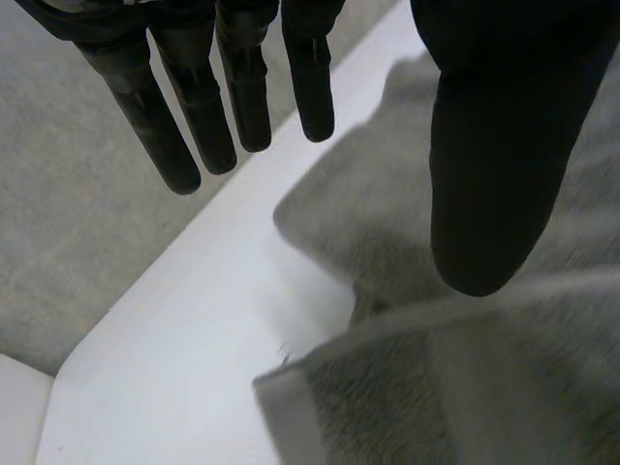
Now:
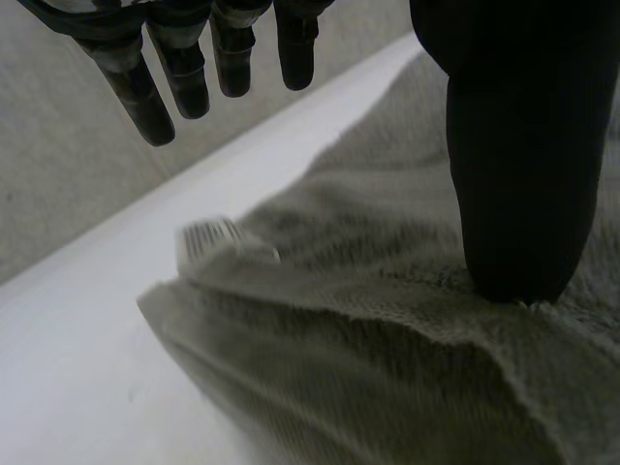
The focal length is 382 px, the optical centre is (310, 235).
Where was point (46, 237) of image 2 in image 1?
[193, 196]
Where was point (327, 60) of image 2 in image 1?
out of view
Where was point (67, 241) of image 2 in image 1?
[211, 197]
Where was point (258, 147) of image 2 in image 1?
[374, 67]
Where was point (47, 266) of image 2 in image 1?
[207, 221]
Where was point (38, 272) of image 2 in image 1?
[200, 228]
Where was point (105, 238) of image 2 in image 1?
[252, 186]
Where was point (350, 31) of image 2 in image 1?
out of view
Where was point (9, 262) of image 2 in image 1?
[170, 223]
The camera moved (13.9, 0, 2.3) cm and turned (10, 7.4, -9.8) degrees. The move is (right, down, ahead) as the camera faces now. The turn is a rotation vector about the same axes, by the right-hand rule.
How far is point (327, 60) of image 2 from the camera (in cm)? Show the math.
Match in image 1: out of view, so can't triangulate
Depth ~ 78.7 cm
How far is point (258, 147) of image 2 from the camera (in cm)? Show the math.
Match in image 1: (374, 67)
Lens distortion: small
Corrected for the turn = (374, 67) rotated by (-10, -7.4, 9.8) degrees = (342, 151)
Parallax in x = 342 - 258 = 84 px
Pixels from centre = 342 - 310 = 32 px
Depth = (focal length * move right - pixels from centre * move ahead) / parallax = (382 * 13.9 - 32 * 2.3) / 84 = (5309.8 - 73.6) / 84 = 5236.2 / 84 = 62.3 cm
